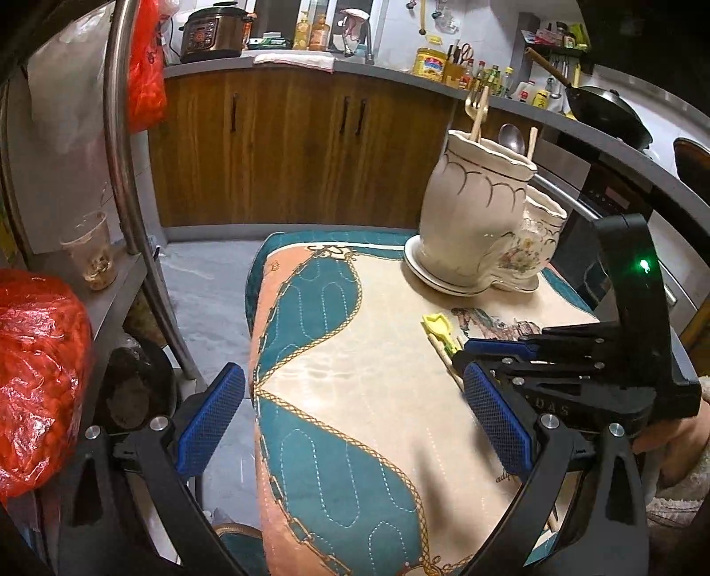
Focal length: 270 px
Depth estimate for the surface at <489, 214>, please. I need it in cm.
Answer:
About 19cm from the camera.
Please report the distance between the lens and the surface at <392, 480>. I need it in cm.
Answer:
Somewhere near 13cm.
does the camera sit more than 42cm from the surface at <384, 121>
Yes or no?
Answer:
Yes.
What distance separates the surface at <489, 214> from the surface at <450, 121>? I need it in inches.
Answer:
Just about 39in.
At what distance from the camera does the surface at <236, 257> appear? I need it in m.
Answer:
The depth is 1.07m.
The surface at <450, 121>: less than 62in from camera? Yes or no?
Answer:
Yes.
